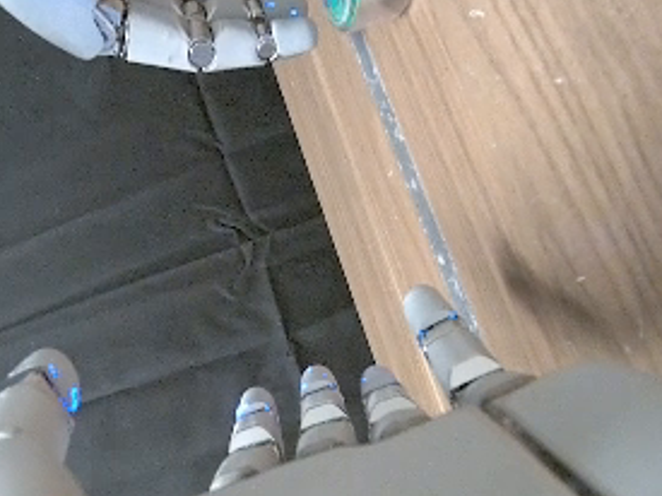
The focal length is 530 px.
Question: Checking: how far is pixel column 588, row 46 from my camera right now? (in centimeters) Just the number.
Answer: 15.0

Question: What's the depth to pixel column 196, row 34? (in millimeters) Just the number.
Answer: 262

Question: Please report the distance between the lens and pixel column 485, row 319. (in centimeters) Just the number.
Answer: 25.1

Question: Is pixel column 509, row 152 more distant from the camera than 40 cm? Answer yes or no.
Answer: No.

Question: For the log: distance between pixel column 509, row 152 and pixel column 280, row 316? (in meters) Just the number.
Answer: 0.397

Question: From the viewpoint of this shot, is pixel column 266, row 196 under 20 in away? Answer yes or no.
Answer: No.

